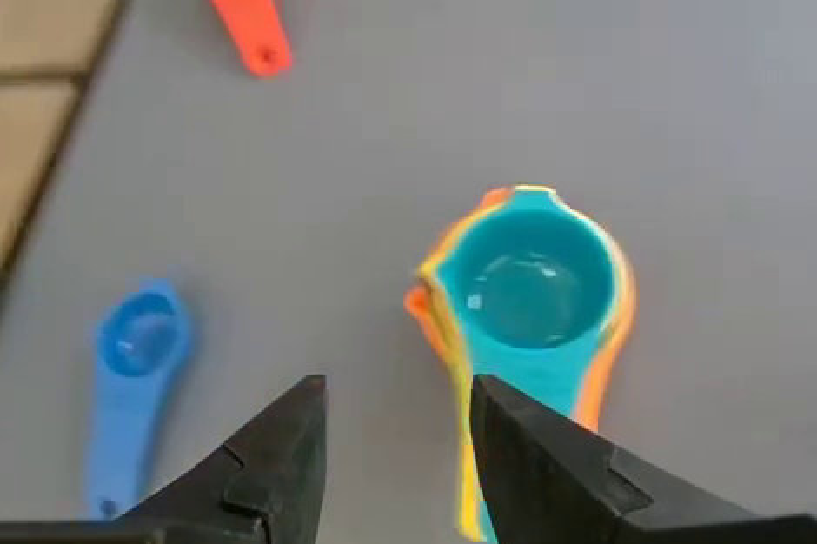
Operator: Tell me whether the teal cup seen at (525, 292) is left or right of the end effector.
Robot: Right.
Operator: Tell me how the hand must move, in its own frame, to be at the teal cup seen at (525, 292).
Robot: 2.6 inches right, 1.0 inches down and 5.7 inches forward.
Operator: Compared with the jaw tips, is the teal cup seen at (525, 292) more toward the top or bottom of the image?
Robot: Top.
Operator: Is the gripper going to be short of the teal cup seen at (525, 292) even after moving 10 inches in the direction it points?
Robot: No.
